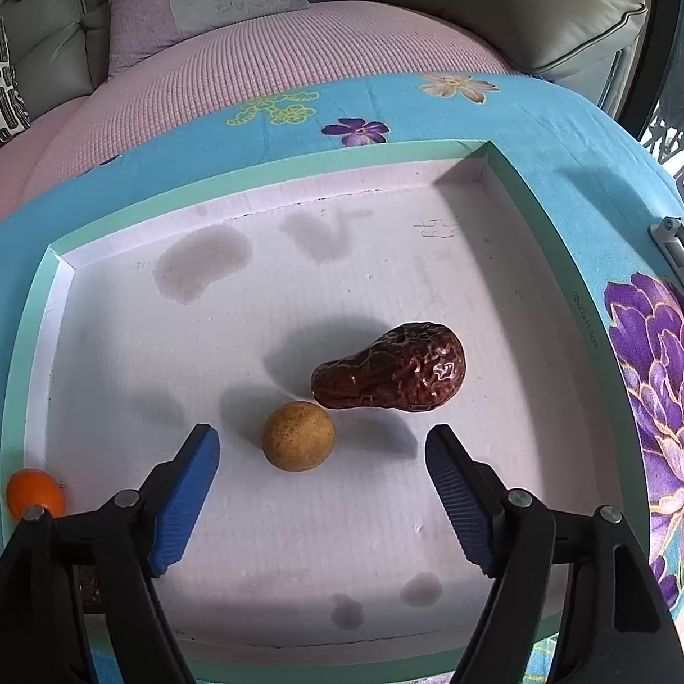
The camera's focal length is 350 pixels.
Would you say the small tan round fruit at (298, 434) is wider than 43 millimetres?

no

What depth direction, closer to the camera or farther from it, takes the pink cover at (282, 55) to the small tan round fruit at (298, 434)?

closer

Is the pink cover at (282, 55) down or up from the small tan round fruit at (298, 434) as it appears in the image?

up

